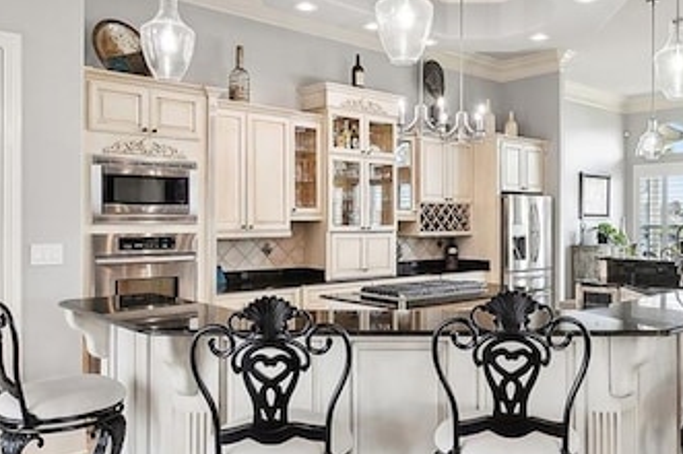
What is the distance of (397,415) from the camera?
2.35 m

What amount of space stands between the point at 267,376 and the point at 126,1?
3.77 m

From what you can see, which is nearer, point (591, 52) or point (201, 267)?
point (201, 267)

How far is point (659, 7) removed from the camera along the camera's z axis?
5.68 m

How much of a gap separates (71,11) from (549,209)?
5.17 meters

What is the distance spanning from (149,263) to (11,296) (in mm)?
907

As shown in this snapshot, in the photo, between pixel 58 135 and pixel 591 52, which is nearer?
pixel 58 135

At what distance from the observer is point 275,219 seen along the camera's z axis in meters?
5.40

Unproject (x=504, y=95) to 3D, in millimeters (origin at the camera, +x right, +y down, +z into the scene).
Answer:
(1933, -1545, 7752)

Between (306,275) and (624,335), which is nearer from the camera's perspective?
(624,335)

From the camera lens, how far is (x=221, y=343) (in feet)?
7.55

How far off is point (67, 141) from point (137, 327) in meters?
2.00

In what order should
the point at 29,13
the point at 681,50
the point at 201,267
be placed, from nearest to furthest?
the point at 681,50 < the point at 29,13 < the point at 201,267

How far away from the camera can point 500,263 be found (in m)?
6.86

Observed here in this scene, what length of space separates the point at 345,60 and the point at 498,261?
8.35ft

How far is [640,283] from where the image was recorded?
5.05 meters

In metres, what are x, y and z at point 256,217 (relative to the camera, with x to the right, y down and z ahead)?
(-0.64, -0.07, 5.29)

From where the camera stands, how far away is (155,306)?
9.80 feet

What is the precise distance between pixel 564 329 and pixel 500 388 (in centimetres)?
28

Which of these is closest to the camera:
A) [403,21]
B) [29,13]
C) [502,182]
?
[403,21]

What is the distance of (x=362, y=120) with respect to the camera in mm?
5914

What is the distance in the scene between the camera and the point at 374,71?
6.57 metres

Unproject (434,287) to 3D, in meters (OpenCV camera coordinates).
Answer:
(0.74, 0.48, 5.25)
